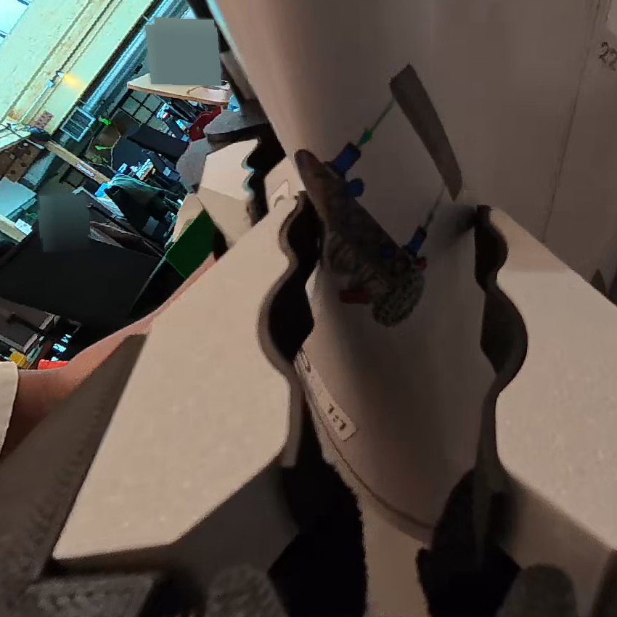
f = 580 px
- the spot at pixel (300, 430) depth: 0.079 metres
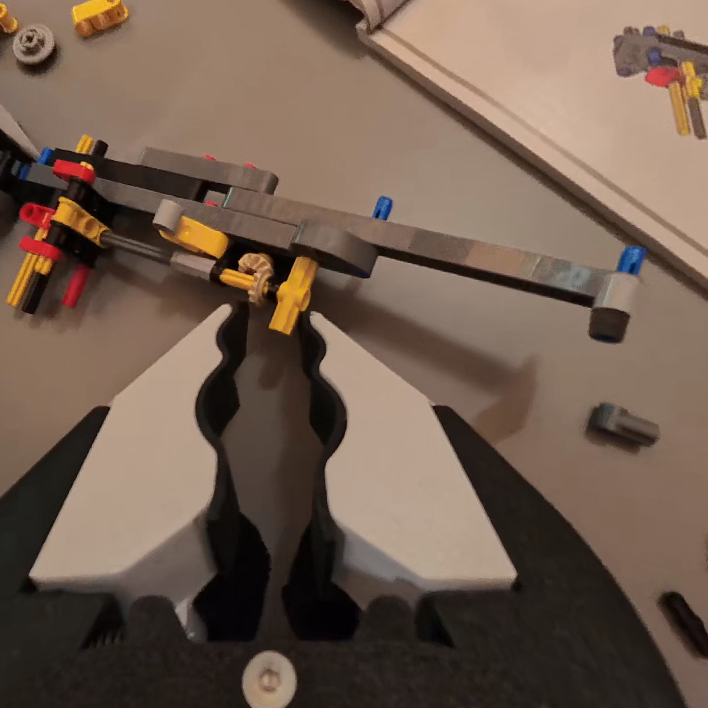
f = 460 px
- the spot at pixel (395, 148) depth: 0.178 metres
